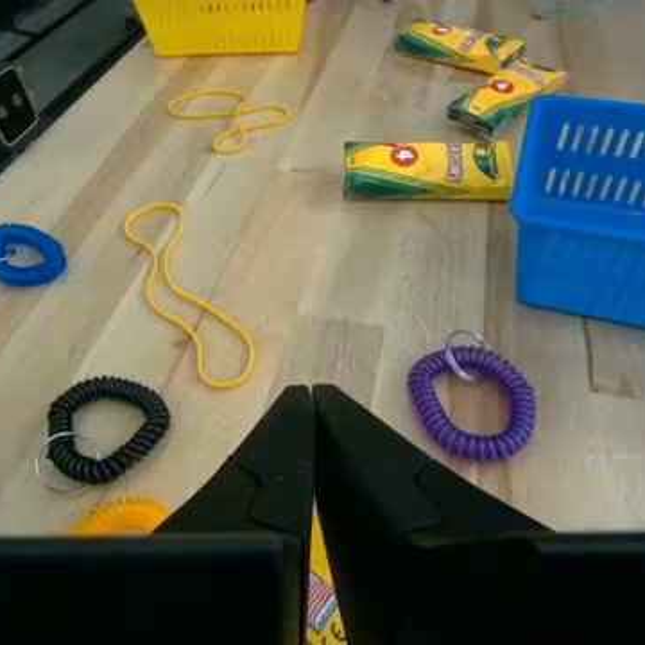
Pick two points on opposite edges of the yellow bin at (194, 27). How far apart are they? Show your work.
True span: about 13.4 cm
Edges: (146, 27), (301, 27)
Span in the image = 301 - 146 = 155 px
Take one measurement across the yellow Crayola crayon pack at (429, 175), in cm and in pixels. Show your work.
True span: about 3.2 cm
Edges: (429, 144), (429, 197)
Span in the image = 197 - 144 = 53 px
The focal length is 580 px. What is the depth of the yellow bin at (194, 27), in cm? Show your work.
Distance = focal length * true span / span in the image = 580 * 13.4 / 155 = 50.1 cm
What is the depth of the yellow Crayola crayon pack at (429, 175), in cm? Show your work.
Distance = focal length * true span / span in the image = 580 * 3.2 / 53 = 35.0 cm
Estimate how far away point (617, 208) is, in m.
0.317
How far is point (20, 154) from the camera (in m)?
0.417
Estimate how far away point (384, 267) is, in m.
0.311
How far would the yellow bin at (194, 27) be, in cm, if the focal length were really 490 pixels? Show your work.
Distance = focal length * true span / span in the image = 490 * 13.4 / 155 = 42.4 cm
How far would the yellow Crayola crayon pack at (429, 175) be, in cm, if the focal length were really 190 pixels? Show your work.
Distance = focal length * true span / span in the image = 190 * 3.2 / 53 = 11.5 cm
